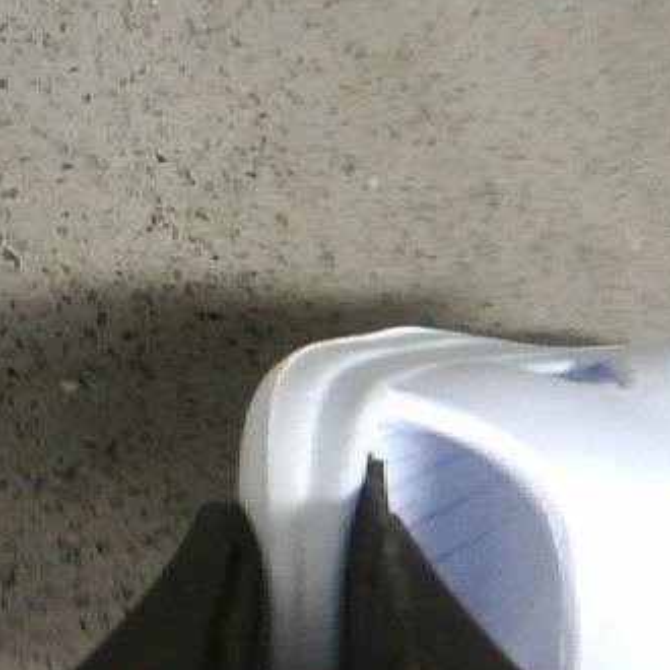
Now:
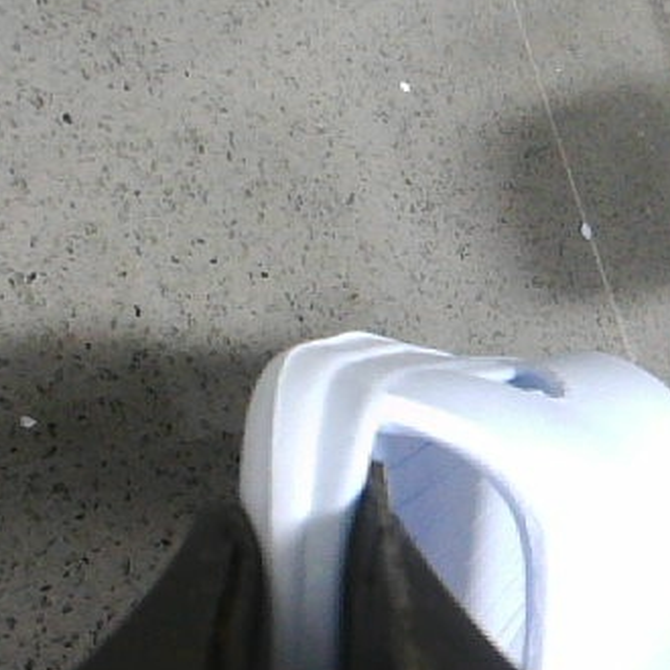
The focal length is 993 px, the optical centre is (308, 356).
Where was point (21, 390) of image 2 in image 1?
hidden
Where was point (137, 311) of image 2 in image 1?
hidden
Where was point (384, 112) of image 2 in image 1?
out of view
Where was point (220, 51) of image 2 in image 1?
[518, 91]
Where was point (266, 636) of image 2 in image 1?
on the gripper
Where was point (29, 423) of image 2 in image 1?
hidden
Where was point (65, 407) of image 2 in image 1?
hidden
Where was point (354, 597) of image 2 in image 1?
on the gripper
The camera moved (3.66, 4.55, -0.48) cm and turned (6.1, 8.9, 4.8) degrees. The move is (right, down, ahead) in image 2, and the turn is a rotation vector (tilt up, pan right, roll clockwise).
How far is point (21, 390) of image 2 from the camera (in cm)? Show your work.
Match in image 1: hidden, so can't triangulate
Estimated depth ≈ 23.1 cm
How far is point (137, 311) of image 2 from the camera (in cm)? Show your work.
Match in image 1: hidden, so can't triangulate
Estimated depth ≈ 26.0 cm
